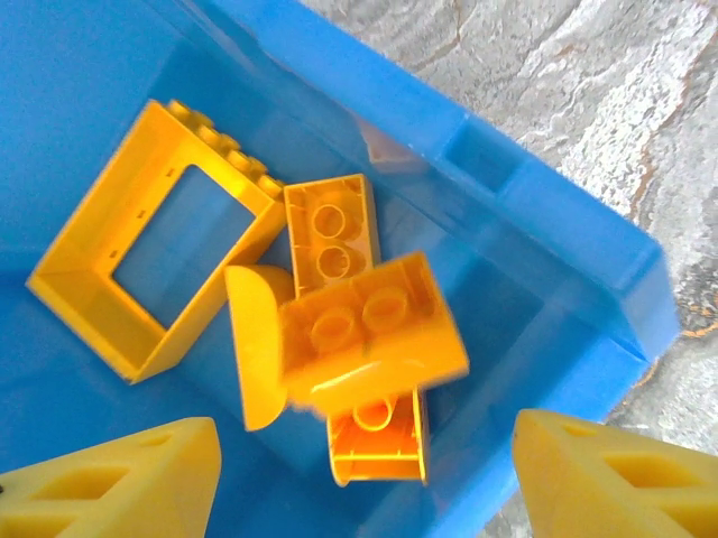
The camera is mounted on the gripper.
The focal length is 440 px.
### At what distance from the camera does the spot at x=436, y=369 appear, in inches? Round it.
~5 in

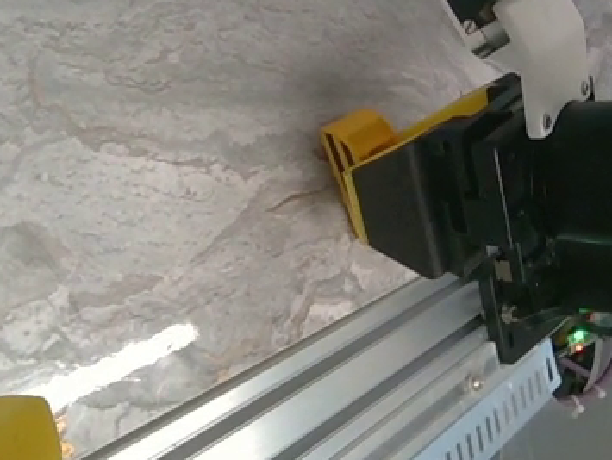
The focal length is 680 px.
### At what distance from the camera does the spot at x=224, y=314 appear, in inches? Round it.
~12 in

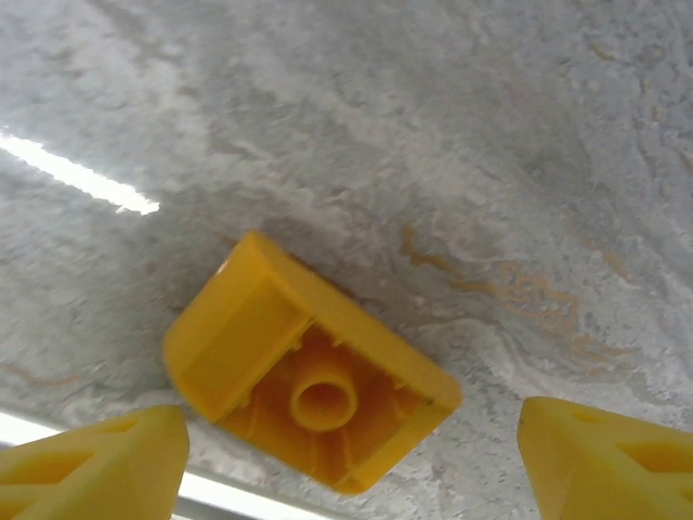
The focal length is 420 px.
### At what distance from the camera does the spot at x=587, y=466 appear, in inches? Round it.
~3 in

